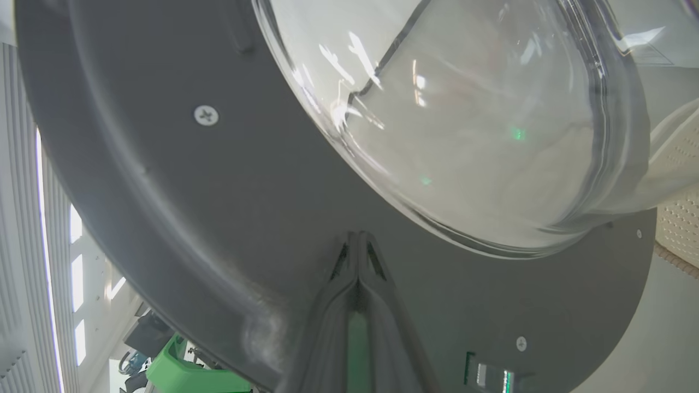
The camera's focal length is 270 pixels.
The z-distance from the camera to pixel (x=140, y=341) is 270 mm.
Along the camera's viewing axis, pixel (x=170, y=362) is 251 mm out.
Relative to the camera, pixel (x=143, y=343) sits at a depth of 268 mm.
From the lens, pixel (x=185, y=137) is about 103 mm away.
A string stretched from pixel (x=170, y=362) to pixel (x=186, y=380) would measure 23 mm.
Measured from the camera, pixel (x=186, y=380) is 248 mm away.
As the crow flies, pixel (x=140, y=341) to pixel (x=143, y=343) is 5 mm.
